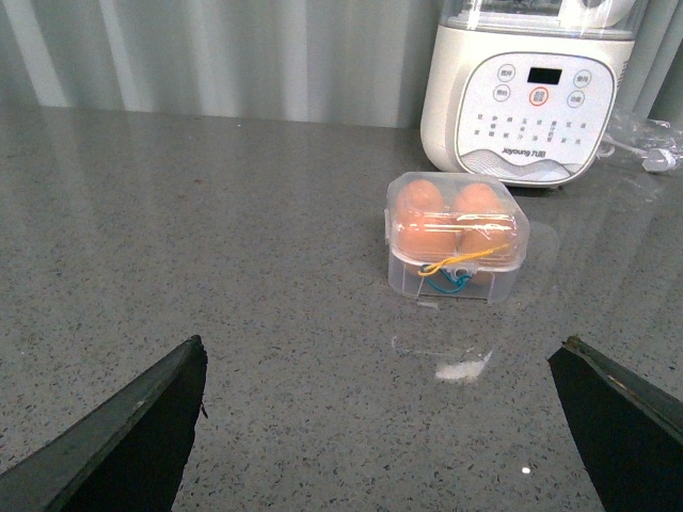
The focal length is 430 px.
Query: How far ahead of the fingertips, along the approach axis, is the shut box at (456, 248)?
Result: about 7.1 in
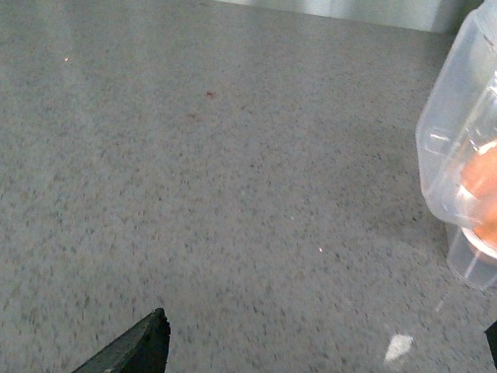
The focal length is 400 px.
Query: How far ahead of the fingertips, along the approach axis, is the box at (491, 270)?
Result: about 4.3 in
